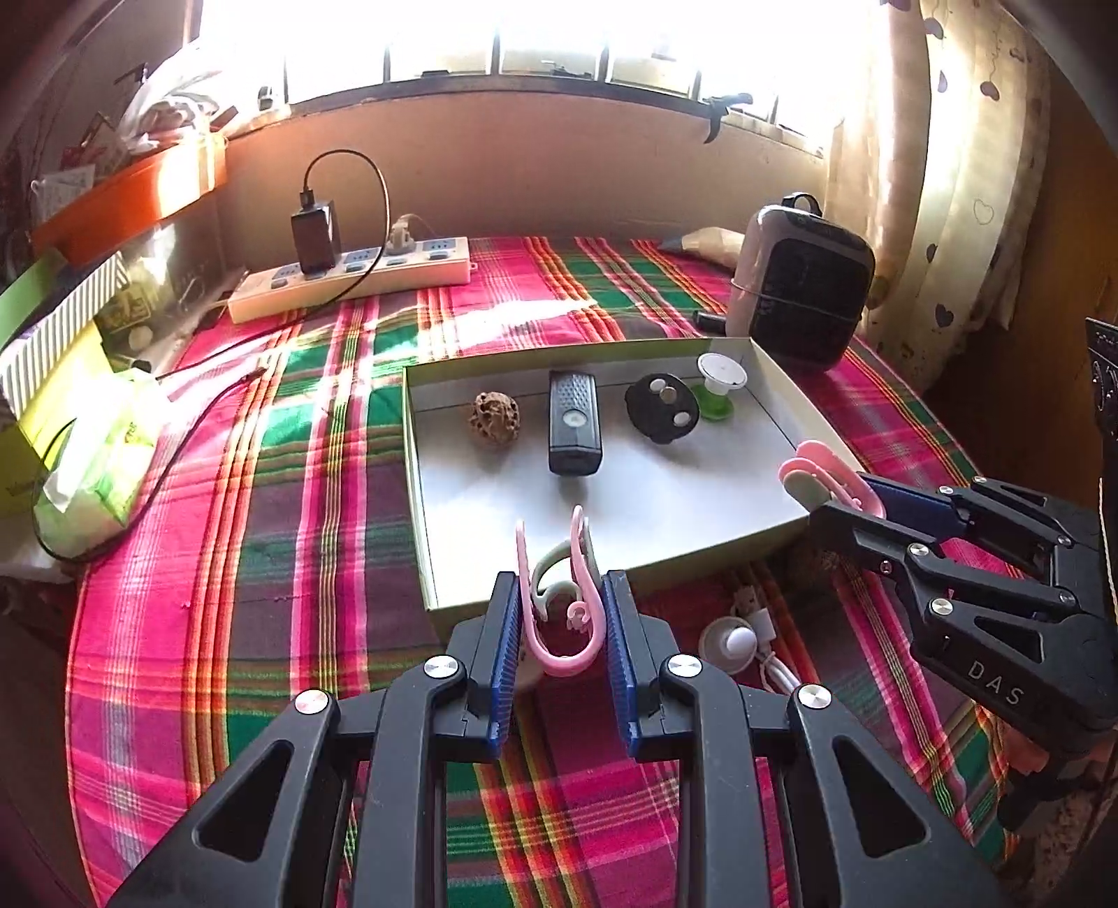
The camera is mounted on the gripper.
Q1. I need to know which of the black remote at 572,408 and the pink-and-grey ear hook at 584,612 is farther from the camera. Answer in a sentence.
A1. The farther one is the black remote.

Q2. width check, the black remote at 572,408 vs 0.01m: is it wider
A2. Yes.

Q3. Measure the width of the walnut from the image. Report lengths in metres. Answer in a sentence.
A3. That'd be about 0.025m.

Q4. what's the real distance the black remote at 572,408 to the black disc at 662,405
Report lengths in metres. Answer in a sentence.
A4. It's about 0.055m.

